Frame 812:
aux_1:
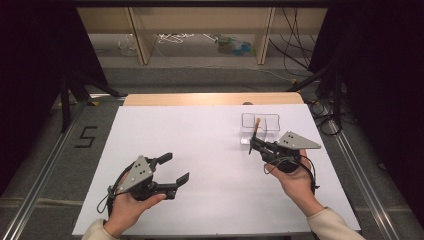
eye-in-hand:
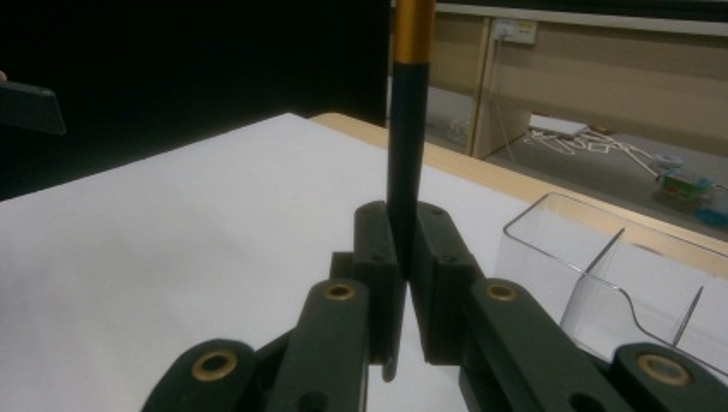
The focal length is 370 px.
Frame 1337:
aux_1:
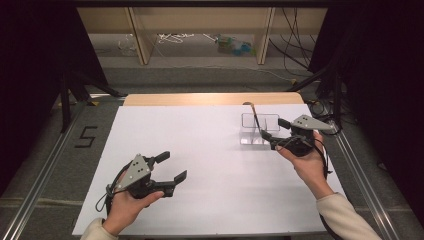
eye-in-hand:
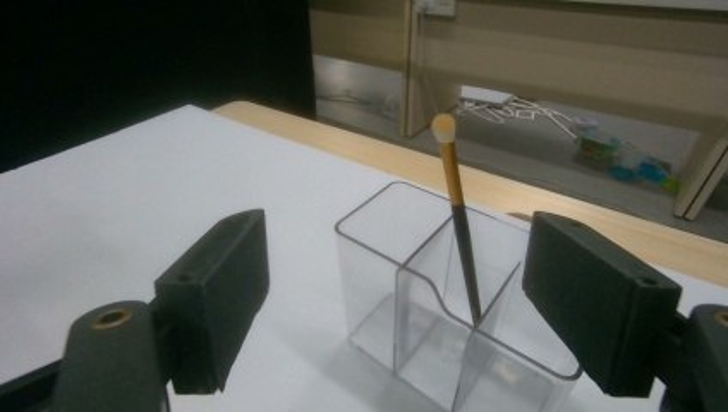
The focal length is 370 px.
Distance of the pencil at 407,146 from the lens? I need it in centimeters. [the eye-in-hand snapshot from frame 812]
Approximately 7.2cm.
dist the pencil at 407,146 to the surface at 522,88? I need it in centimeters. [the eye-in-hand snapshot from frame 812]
163.3cm or so.
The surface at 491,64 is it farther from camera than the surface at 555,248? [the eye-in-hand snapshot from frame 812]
Yes.
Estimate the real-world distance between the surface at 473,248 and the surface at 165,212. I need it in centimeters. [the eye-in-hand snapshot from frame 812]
Around 32.4cm, point to point.
